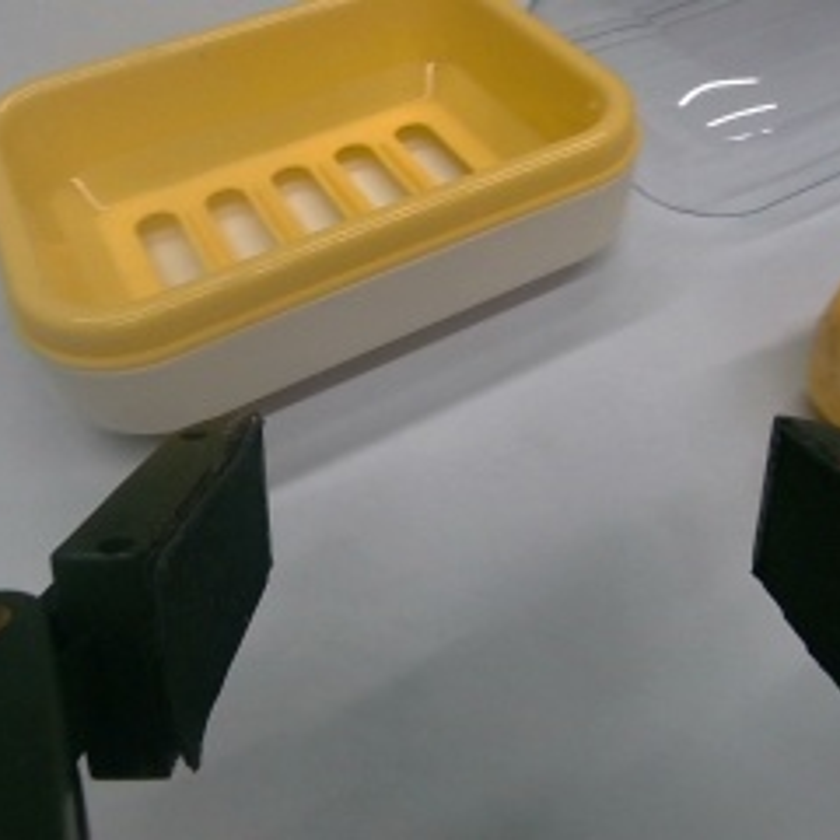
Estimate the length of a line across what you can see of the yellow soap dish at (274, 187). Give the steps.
True span: about 12.6 cm
Edge pixels: (4, 283), (629, 101)
Apparent span = sqrt((629 - 4)^2 + (283 - 101)^2) = 651 px
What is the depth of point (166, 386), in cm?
13.5
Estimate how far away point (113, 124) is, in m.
0.180
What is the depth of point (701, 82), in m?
0.226
